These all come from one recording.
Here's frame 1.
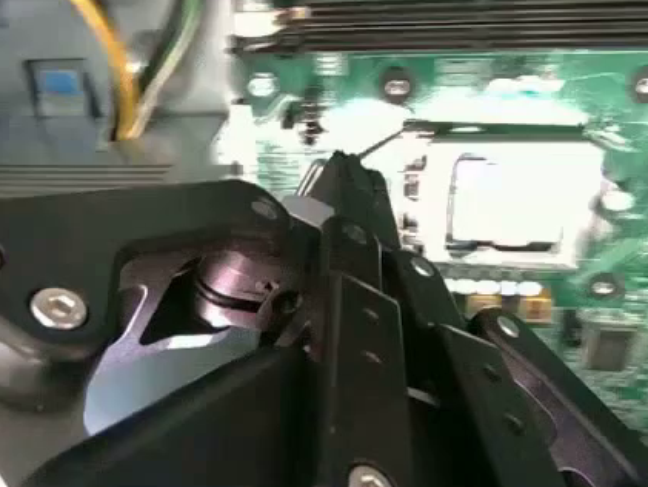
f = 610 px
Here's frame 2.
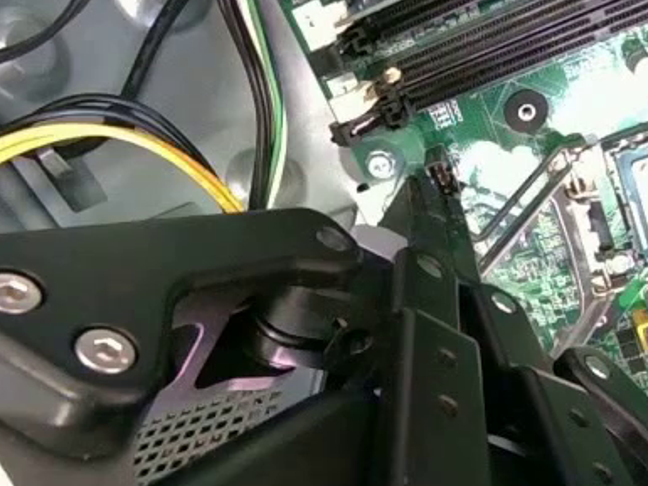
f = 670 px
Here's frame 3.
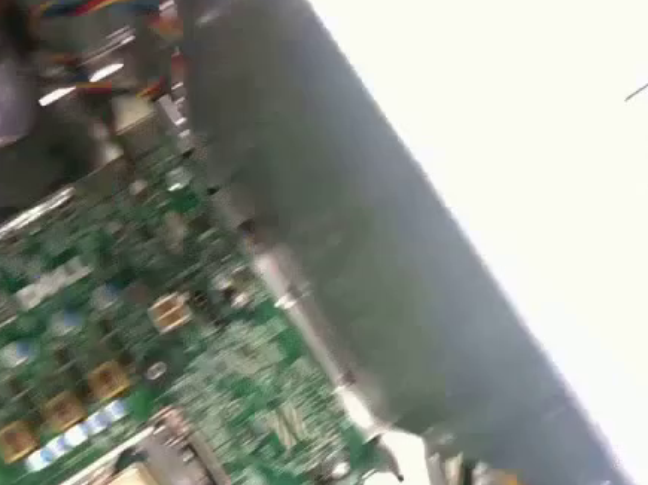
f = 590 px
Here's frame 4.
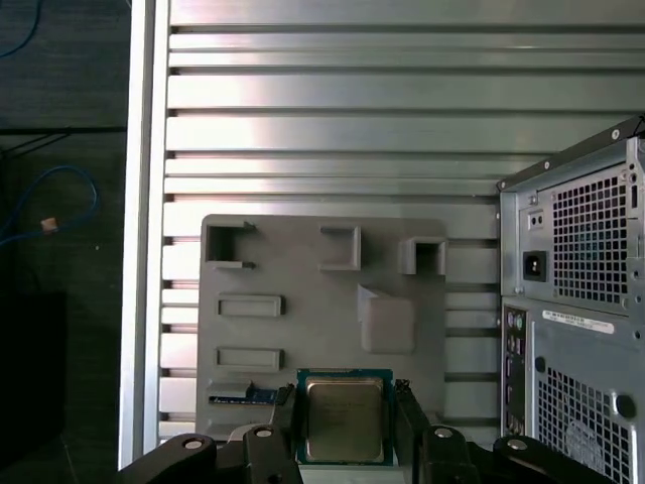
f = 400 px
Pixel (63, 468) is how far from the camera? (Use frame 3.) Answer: 176 millimetres.
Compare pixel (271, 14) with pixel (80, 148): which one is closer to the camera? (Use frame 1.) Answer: Pixel (271, 14).
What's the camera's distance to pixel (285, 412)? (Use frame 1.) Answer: 78 millimetres.
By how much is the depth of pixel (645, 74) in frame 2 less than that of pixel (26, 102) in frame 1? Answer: 50 millimetres.
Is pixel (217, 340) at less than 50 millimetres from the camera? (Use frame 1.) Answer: No.
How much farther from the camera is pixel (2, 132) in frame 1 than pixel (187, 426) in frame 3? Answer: 35 millimetres.
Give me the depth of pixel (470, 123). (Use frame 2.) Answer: 184 millimetres.
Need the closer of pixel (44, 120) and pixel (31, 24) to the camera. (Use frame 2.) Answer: Pixel (44, 120).
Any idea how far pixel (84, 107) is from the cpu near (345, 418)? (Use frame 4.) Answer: 1454 millimetres.
